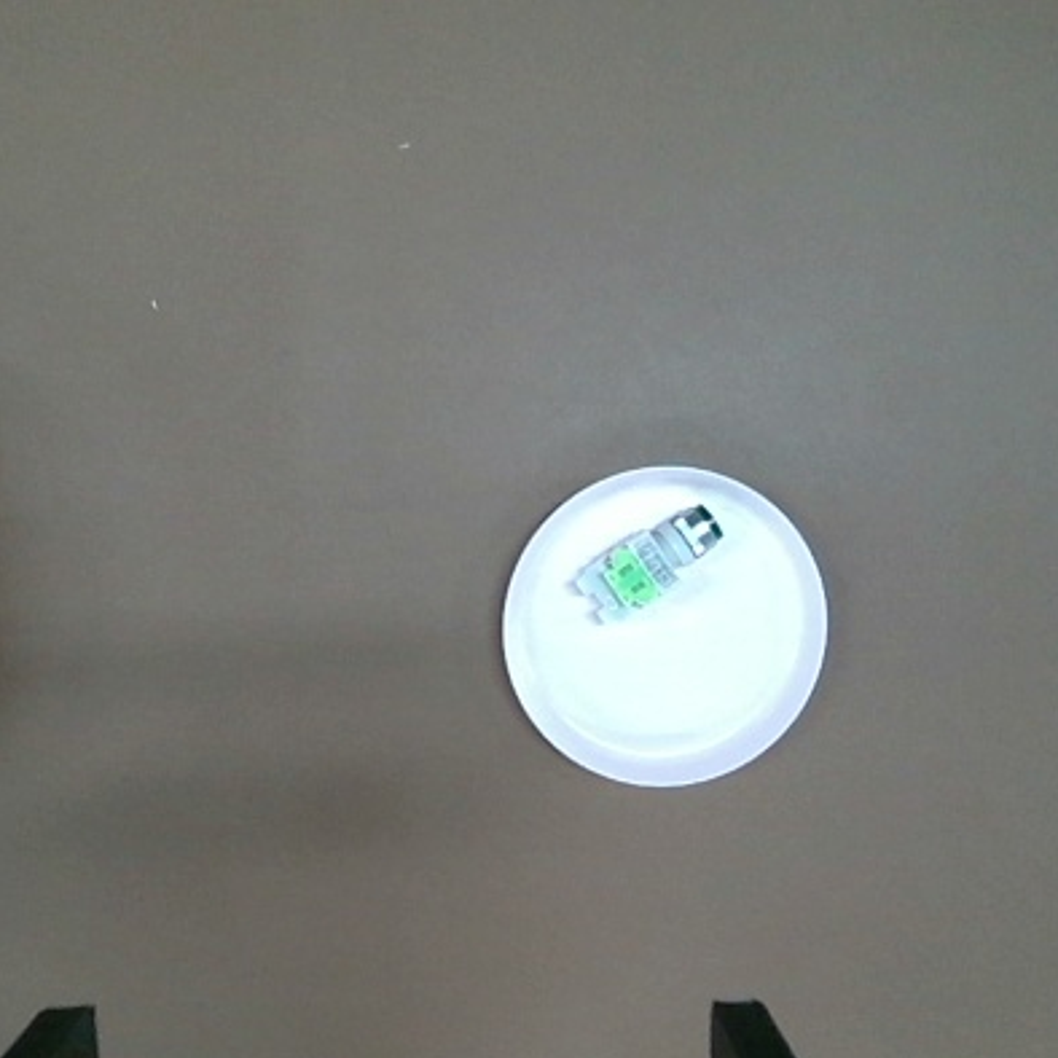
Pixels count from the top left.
Question: Check whether the width of the pale pink plate is under 100 mm.
Answer: No.

